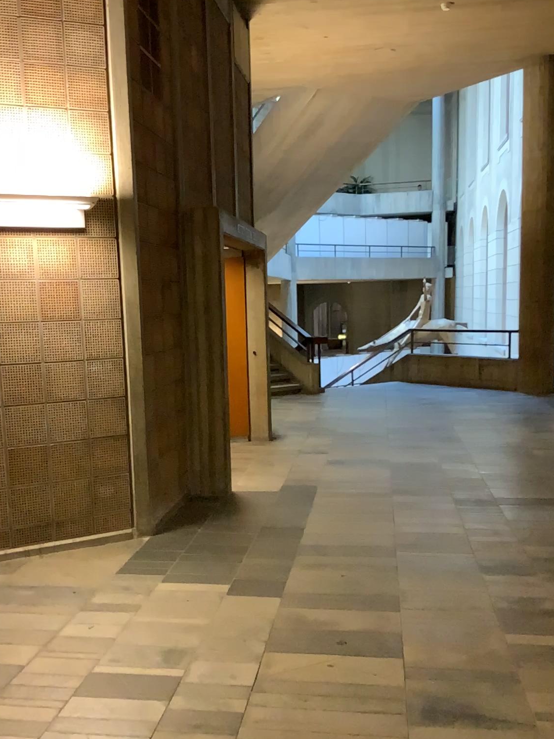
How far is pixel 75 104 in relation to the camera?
4.76 meters

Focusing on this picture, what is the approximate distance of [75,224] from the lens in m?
4.78

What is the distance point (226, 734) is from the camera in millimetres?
2739

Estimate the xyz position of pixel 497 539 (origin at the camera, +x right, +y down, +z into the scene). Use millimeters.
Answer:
(1341, 1040, 4768)

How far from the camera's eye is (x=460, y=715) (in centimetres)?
284

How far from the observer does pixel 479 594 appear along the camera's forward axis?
396cm

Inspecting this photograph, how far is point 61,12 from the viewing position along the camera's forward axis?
184 inches

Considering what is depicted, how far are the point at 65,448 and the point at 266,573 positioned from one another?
150cm

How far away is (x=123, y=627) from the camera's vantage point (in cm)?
366

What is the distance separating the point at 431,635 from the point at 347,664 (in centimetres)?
49

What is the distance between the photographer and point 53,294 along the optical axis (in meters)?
4.76

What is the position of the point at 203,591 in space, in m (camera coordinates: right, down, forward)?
(-0.39, 1.18, 4.11)

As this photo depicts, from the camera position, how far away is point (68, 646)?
3.48 meters

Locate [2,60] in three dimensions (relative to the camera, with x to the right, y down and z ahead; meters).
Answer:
(-1.59, -1.79, 4.52)
